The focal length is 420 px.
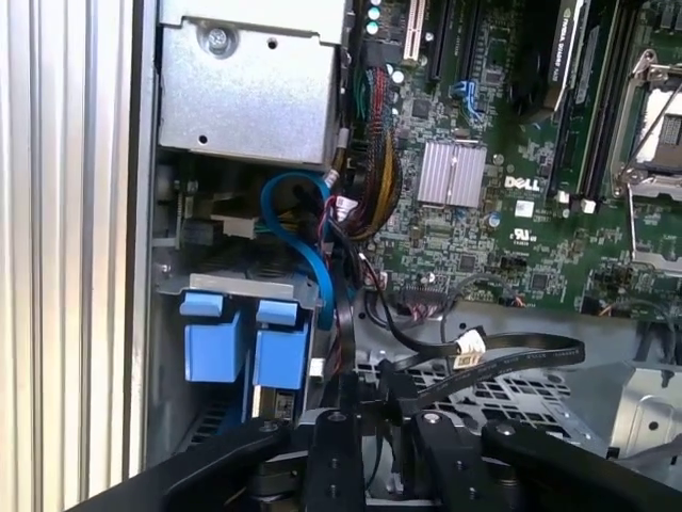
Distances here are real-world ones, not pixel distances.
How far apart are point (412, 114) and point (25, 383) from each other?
37.8 centimetres

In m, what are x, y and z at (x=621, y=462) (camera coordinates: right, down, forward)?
(0.170, 0.122, 0.253)

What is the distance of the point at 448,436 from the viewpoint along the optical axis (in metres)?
0.103

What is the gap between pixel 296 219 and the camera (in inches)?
9.99

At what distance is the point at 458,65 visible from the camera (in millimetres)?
288

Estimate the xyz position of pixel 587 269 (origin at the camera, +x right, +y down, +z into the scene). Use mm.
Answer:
(188, 7, 319)

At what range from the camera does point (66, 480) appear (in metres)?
0.364

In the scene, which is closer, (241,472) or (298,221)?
(241,472)

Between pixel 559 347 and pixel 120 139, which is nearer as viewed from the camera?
pixel 559 347

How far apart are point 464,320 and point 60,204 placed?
0.328 m

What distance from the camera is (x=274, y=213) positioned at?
0.242 m

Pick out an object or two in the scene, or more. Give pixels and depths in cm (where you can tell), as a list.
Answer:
- curved blue cable [310, 252]
- perforated grey cage [501, 400]: 30.0 cm

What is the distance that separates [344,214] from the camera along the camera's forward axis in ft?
0.873

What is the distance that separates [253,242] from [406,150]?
0.130m

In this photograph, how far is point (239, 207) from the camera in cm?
23.9

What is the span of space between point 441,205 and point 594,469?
0.233 metres

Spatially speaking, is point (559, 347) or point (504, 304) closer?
point (559, 347)

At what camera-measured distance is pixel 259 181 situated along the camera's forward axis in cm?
25.6
